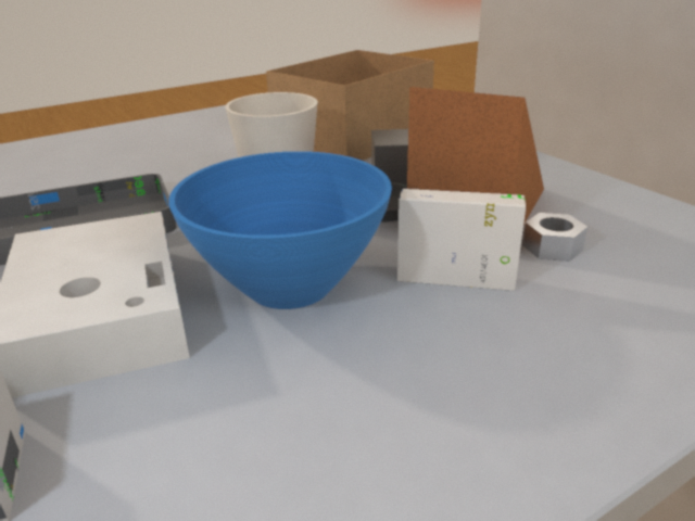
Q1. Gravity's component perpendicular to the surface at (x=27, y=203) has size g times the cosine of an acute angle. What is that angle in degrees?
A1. 90°

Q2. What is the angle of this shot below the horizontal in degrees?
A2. 29°

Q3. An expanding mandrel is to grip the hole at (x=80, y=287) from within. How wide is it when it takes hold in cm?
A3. 2 cm

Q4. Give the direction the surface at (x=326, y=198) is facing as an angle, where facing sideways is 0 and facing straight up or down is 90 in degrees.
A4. 28°

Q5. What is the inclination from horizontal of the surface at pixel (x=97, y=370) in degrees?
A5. 90°

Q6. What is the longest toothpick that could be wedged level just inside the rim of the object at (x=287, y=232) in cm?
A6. 13 cm

